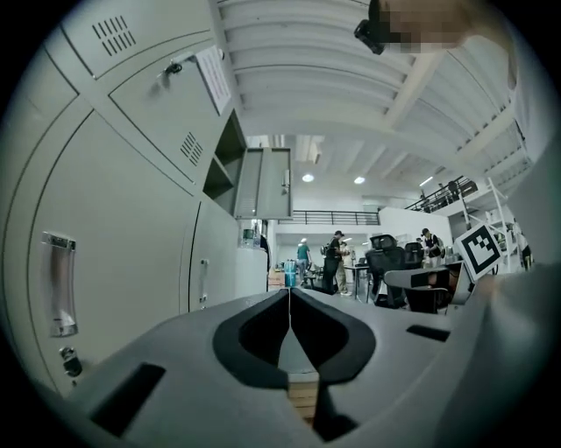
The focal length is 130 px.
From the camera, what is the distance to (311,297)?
9.3 centimetres

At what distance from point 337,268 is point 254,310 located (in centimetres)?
255.9

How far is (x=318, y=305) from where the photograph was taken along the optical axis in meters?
0.08

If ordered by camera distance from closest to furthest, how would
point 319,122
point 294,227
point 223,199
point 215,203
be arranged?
1. point 215,203
2. point 223,199
3. point 319,122
4. point 294,227

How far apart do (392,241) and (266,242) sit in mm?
1964

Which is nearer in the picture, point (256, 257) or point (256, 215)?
point (256, 215)

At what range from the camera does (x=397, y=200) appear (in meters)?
5.88

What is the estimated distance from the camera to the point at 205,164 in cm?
32.0

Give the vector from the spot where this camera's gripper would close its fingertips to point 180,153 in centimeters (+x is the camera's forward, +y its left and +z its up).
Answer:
(11.1, 22.9, 20.5)

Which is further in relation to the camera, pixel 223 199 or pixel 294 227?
pixel 294 227

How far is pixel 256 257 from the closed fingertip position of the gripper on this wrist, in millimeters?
616

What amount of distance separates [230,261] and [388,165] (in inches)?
264.26

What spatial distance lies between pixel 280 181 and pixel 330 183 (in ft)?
21.07

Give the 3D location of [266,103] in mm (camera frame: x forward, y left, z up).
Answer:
(1237, 198, 1431)

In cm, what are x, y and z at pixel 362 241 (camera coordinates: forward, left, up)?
(597.7, -389.0, -86.5)

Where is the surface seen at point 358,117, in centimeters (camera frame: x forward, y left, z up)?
(120.2, -88.5, 127.8)

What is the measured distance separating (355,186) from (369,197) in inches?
44.51

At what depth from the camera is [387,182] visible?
5404mm

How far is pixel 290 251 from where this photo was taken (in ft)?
19.91

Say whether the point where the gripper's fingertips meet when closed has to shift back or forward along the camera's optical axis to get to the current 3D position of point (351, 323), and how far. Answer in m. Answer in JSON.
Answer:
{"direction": "back", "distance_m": 0.055}

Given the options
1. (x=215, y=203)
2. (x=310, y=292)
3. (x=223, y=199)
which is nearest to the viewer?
(x=310, y=292)

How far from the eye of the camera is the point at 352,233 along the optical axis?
604.9 centimetres

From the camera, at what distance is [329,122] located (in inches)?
48.26

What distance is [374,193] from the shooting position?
6394 millimetres

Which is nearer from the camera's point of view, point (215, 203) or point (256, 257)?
point (215, 203)

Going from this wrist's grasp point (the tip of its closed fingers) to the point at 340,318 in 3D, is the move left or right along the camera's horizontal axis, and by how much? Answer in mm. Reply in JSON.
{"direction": "right", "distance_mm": 23}

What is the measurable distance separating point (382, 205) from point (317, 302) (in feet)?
27.47
